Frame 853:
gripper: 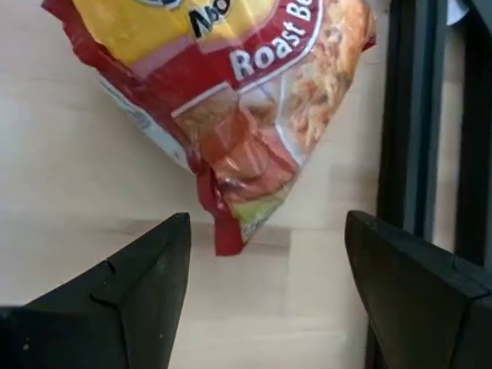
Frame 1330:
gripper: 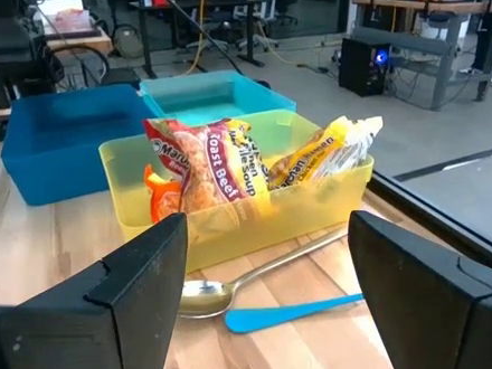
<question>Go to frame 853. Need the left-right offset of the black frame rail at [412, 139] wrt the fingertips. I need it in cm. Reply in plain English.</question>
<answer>7.4 centimeters to the right, roughly.</answer>
